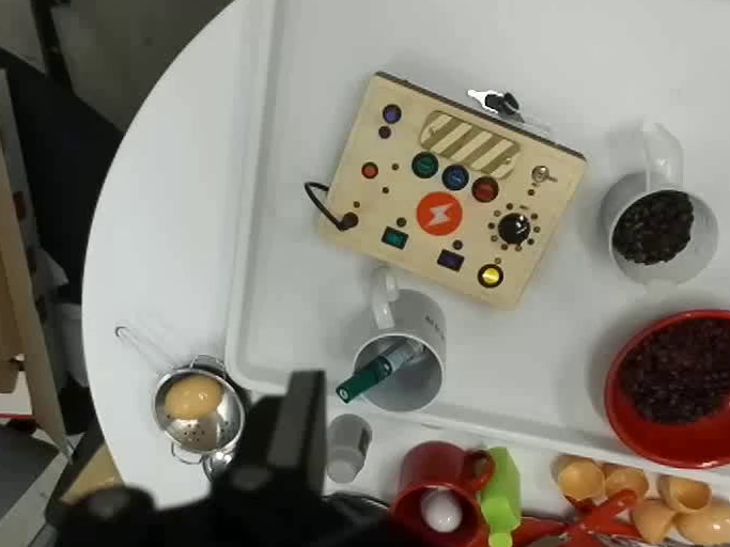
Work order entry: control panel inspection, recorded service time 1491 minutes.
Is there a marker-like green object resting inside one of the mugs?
Yes, a green marker-like object is resting inside a mug.
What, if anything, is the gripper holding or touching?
The gripper does not appear to be holding anything.
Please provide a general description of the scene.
A white table with a curved edge holds a large white tray, on which a wooden panel with buttons and a knob lies among mugs and a red bowl of dark contents. A small metal colander, a red mug, a bright green object and several eggshells are arranged along the near side of the table. Dark, blurred parts of the gripper appear at the bottom of the view.
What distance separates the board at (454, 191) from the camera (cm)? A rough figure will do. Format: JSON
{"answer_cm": 67}
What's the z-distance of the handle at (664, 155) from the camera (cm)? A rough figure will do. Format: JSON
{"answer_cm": 67}
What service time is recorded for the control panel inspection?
The recorded service time is 1491 minutes.
